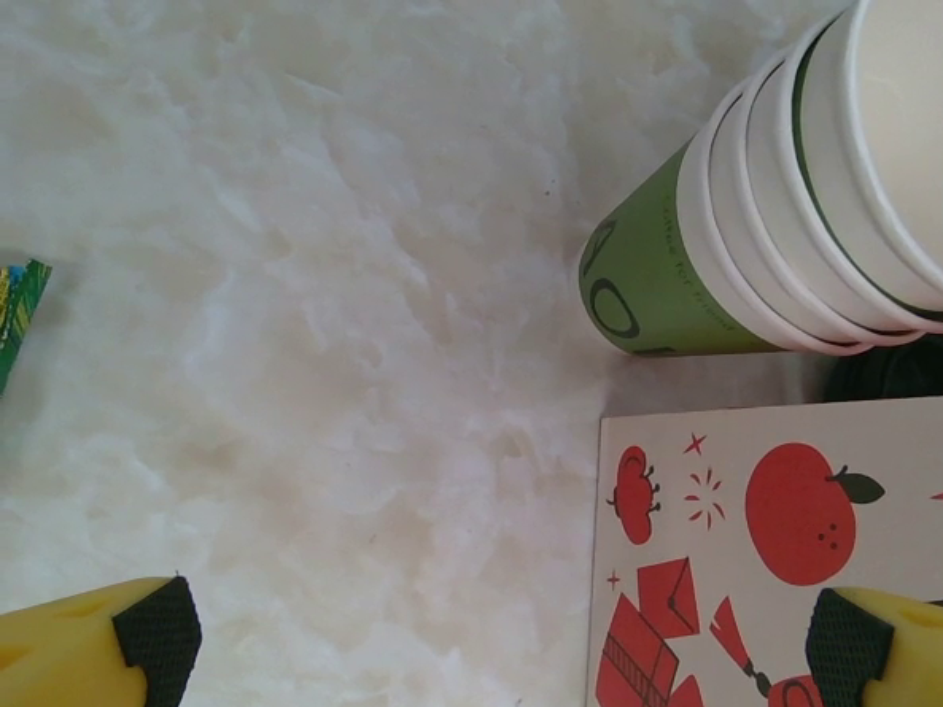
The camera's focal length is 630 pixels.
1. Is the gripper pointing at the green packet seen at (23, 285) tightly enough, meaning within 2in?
Nope.
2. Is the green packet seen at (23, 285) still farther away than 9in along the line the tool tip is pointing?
Nope.
